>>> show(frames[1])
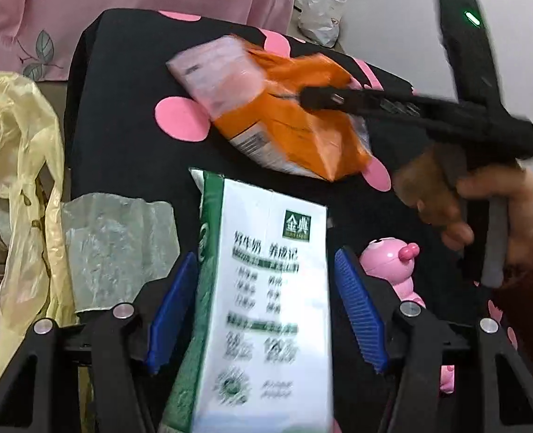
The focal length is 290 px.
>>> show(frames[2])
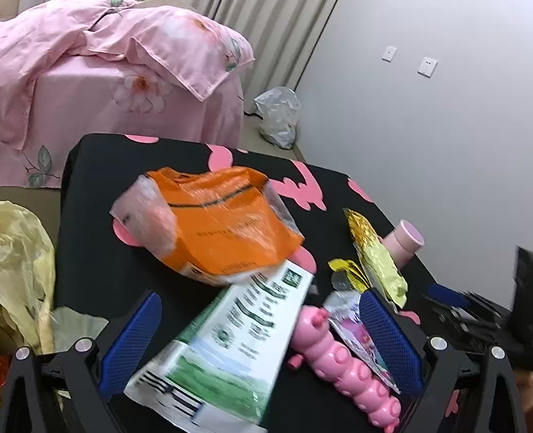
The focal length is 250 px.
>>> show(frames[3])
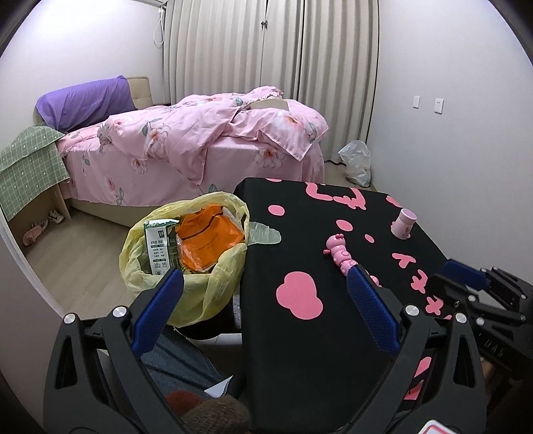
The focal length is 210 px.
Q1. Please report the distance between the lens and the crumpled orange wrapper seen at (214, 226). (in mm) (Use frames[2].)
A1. 184

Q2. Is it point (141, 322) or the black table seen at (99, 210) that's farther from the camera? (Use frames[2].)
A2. black table seen at (99, 210)

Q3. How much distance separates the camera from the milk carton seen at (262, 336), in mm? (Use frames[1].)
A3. 101

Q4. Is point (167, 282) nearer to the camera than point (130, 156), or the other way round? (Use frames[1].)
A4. point (167, 282)

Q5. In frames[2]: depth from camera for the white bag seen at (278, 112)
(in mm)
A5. 1691

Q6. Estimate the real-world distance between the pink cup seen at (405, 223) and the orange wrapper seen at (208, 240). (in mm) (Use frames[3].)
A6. 472

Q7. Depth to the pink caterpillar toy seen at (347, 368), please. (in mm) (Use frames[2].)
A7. 154

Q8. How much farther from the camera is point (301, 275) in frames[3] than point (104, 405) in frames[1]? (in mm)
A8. 276

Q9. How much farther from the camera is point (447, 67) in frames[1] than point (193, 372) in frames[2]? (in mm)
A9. 693

